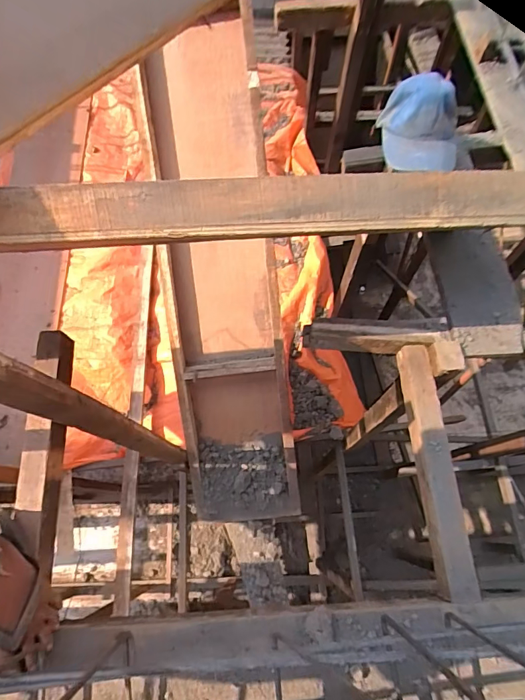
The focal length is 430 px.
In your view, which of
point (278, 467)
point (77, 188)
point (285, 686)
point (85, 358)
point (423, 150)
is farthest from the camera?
point (85, 358)

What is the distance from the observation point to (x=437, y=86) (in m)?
0.807

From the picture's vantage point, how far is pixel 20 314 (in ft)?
6.686

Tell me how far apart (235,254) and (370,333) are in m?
0.726

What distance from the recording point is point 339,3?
3.717 feet

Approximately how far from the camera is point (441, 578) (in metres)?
0.720

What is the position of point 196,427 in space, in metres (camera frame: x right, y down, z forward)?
(-0.248, 0.291, 1.600)

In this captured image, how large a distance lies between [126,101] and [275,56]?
85.7cm

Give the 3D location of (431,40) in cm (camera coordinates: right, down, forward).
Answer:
(78.5, -143.7, 197.1)

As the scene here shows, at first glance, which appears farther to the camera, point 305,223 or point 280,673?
point 280,673

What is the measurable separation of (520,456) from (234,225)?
181.7cm

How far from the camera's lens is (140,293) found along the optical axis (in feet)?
6.786

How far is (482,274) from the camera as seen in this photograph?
2.843ft

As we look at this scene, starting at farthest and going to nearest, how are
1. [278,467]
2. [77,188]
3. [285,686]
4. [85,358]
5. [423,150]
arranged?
[85,358], [278,467], [423,150], [285,686], [77,188]

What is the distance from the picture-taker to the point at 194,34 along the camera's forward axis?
124.6 cm

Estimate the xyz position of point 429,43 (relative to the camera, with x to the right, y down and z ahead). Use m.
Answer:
(0.781, -1.431, 1.984)

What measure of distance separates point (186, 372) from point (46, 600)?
36.57 inches

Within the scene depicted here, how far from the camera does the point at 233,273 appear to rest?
1489mm

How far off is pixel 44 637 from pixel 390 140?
1.107 metres

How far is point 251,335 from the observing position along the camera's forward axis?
5.153 ft

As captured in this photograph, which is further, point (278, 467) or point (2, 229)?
point (278, 467)

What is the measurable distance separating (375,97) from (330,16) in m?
1.387

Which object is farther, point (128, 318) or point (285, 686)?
point (128, 318)
